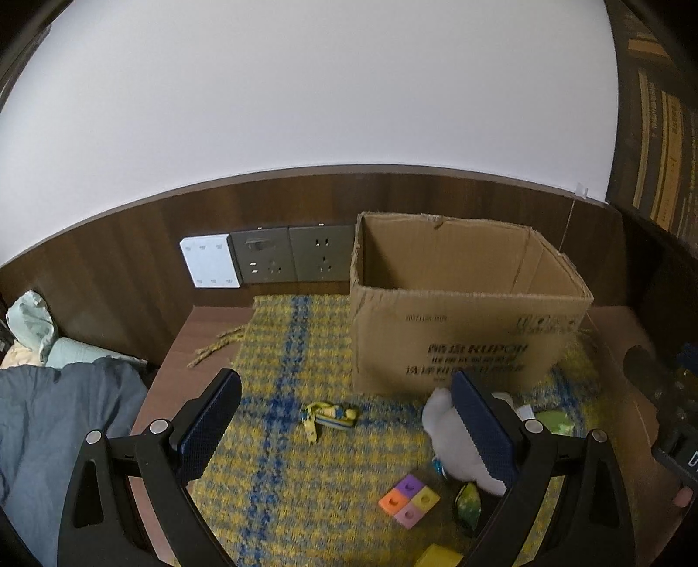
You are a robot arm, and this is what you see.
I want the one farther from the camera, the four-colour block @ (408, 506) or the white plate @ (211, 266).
the white plate
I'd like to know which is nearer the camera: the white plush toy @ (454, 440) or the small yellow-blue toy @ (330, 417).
the white plush toy
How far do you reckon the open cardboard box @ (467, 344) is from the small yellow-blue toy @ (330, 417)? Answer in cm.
14.9 cm
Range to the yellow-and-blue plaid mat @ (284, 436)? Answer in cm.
24.9 cm
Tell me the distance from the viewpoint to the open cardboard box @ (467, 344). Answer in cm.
21.7 cm
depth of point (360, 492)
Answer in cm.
20.2 cm
